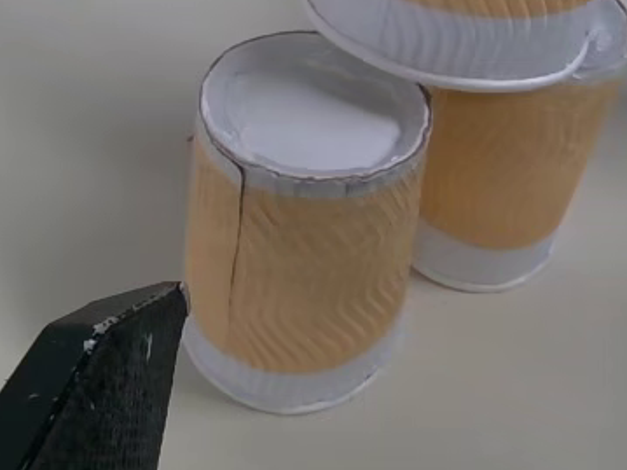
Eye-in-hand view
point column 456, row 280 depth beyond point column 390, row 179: 7.4 cm.
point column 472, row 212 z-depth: 21.0 cm.
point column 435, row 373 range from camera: 21.0 cm.
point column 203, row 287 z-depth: 17.5 cm.
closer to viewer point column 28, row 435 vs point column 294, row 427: Point column 28, row 435.
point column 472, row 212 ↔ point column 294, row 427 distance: 8.3 cm.
